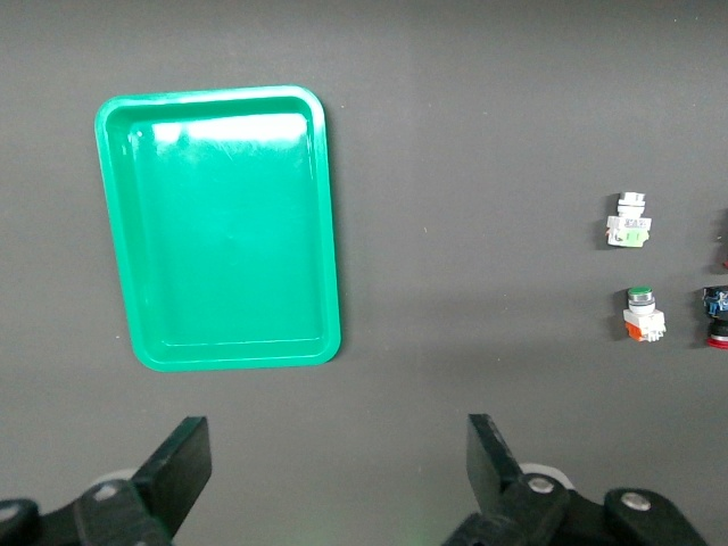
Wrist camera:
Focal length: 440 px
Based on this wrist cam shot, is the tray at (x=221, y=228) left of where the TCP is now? yes
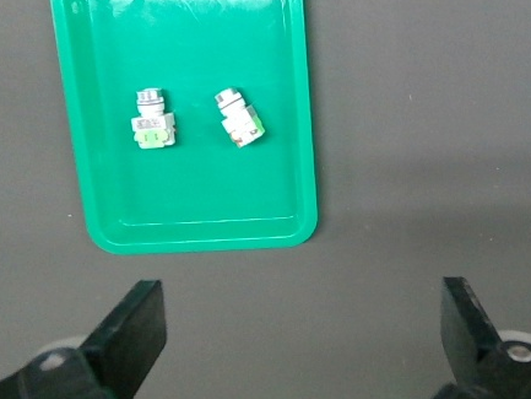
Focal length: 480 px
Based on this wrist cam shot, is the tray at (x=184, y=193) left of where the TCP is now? yes
